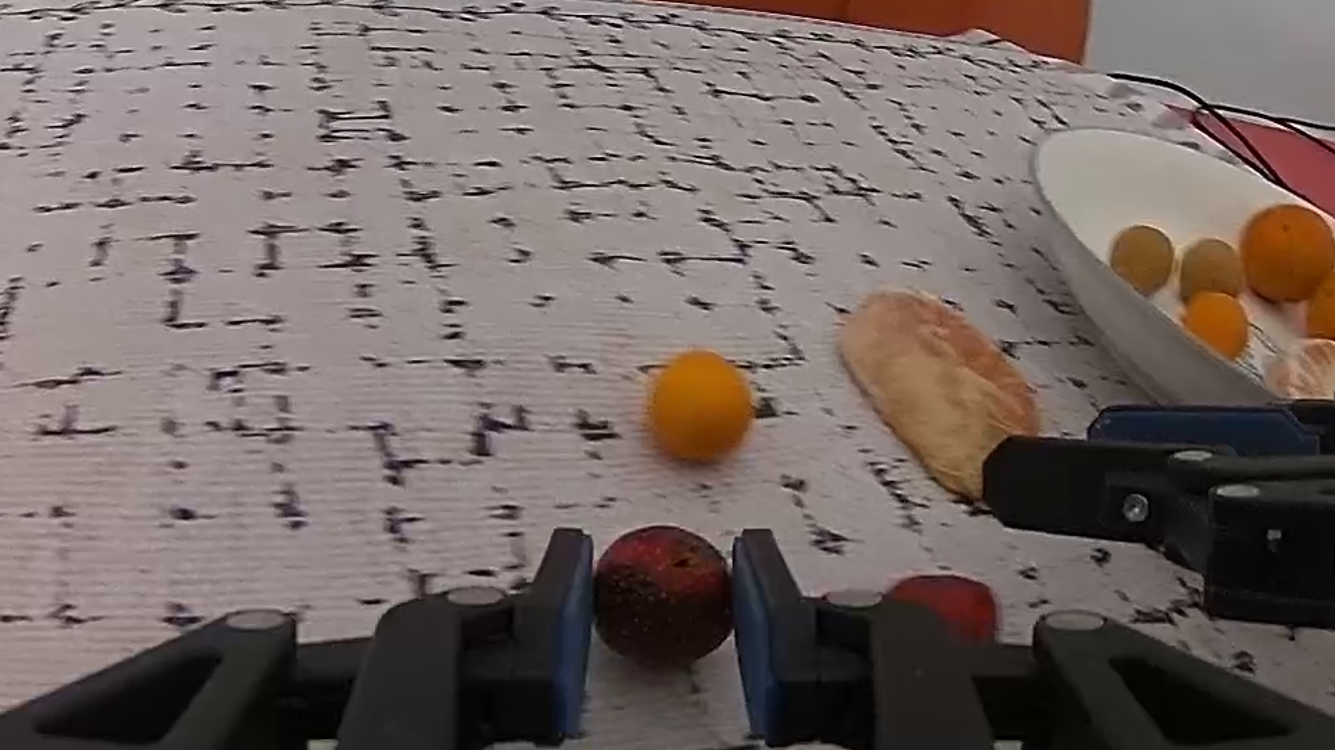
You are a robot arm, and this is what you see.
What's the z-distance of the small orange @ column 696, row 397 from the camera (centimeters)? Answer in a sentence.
It's roughly 21.3 centimeters from the lens.

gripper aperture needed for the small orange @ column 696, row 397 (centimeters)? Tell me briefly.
Just about 2.3 centimeters.

